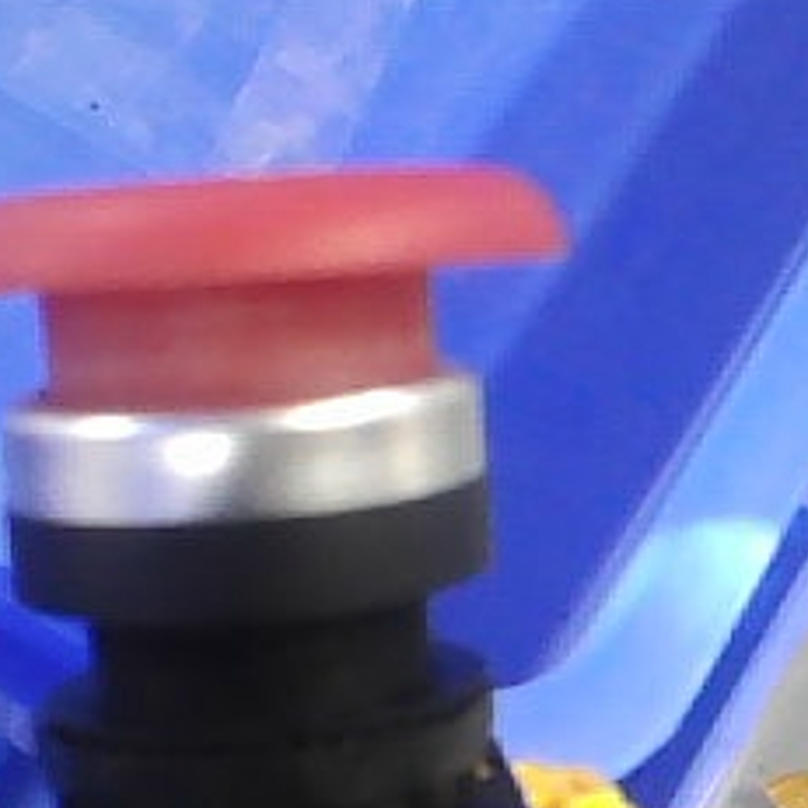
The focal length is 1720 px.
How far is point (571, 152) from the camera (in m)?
0.446
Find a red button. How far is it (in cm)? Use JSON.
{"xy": [236, 239], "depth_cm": 9.6}
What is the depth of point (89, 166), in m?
0.423
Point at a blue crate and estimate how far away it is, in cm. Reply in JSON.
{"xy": [323, 57], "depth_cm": 43.8}
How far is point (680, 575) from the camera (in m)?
0.238
